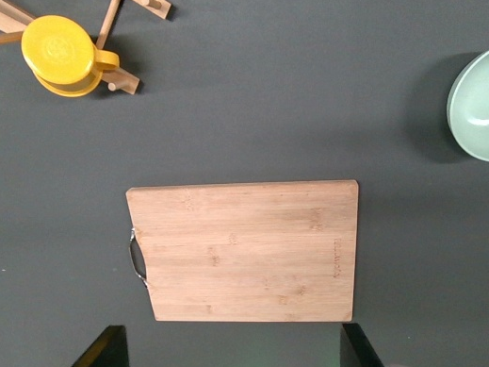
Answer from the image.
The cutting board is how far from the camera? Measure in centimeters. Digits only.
55.3

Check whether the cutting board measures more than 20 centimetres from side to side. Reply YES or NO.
YES.

